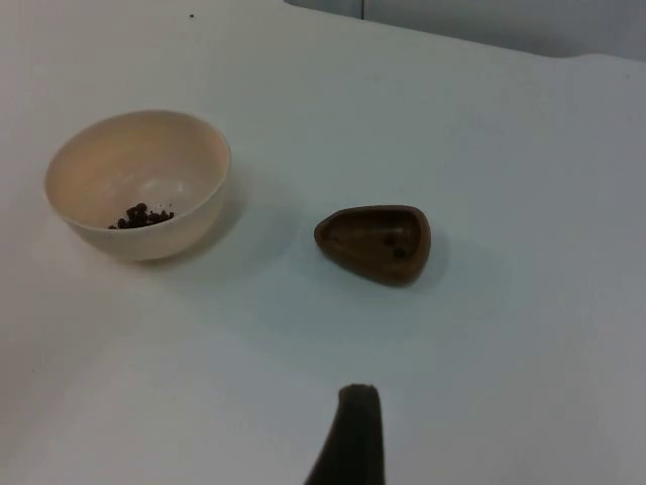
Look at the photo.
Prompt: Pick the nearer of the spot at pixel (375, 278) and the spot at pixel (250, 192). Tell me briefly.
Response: The spot at pixel (375, 278), by the look of it.

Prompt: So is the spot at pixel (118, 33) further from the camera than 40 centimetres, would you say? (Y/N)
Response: Y

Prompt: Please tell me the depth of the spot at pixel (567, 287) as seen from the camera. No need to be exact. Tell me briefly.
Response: I'd say 48 centimetres.

